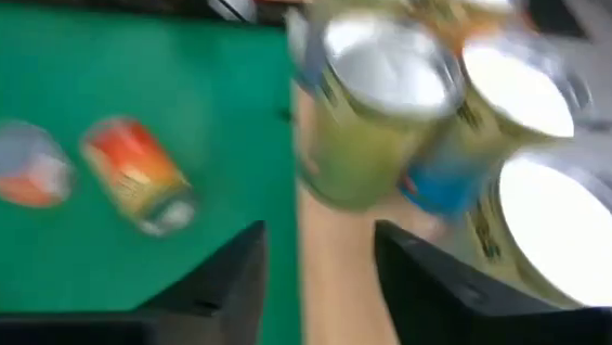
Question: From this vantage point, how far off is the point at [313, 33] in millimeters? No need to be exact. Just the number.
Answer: 251

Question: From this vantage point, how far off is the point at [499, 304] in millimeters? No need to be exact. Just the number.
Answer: 60

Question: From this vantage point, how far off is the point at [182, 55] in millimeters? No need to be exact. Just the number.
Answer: 516

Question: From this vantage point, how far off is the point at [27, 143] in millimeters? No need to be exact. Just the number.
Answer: 326

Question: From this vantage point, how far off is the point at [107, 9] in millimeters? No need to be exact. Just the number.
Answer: 543

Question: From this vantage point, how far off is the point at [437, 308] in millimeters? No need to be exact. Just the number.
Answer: 70

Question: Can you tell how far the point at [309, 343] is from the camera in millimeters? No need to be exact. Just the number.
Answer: 186

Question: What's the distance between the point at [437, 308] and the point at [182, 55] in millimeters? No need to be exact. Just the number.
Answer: 530

